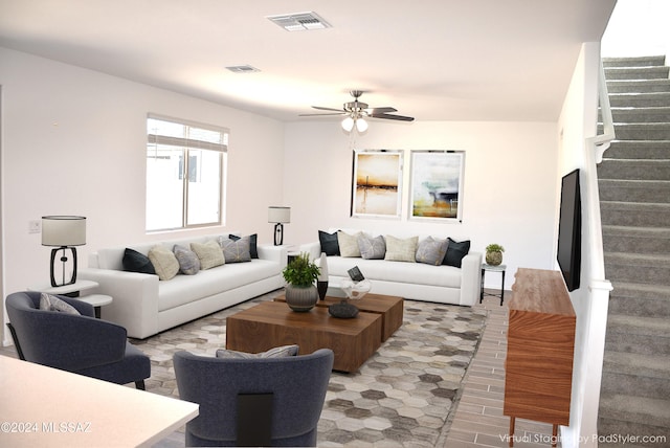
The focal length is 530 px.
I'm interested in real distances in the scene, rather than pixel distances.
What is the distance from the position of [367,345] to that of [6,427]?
3.54m

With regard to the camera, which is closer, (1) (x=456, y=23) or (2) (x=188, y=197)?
(1) (x=456, y=23)

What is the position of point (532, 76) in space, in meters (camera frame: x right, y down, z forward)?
(1.95, -1.45, 5.22)

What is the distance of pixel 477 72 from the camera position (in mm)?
5164

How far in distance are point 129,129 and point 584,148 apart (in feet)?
16.3

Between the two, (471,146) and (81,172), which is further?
(471,146)

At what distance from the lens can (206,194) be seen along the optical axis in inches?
310

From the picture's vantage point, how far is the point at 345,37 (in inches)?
161

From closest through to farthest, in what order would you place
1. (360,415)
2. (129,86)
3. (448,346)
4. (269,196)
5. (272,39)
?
(360,415) < (272,39) < (448,346) < (129,86) < (269,196)

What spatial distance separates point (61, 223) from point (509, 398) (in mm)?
3716

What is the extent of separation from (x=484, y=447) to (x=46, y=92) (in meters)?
5.01

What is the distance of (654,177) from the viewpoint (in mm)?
4570

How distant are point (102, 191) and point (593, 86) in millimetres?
4967

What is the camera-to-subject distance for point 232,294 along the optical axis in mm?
6211

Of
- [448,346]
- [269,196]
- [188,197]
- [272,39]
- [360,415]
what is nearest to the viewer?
[360,415]

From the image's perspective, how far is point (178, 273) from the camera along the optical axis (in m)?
5.93

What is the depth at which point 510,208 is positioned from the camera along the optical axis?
8.44m

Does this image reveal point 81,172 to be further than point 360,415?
Yes

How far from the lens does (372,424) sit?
11.0 ft

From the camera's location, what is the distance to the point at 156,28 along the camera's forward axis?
404 centimetres

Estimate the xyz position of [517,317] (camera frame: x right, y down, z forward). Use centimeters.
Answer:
(106, 54, 306)

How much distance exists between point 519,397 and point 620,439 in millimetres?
601

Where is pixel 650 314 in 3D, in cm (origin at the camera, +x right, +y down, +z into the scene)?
(217, 62, 363)
